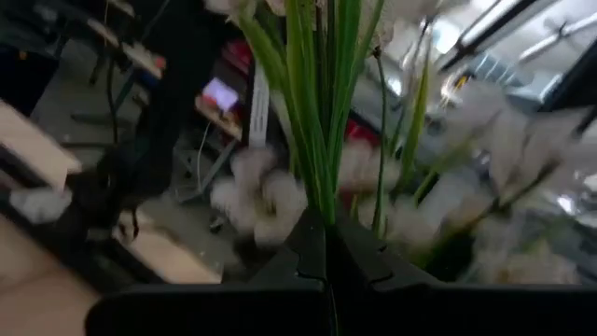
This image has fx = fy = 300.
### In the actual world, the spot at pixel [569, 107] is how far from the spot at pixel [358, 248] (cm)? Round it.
33

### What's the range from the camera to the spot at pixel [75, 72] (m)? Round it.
3.36

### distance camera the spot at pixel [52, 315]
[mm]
310

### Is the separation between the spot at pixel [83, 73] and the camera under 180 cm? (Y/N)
N

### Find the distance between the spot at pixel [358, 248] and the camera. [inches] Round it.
3

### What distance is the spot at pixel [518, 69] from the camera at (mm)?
3075

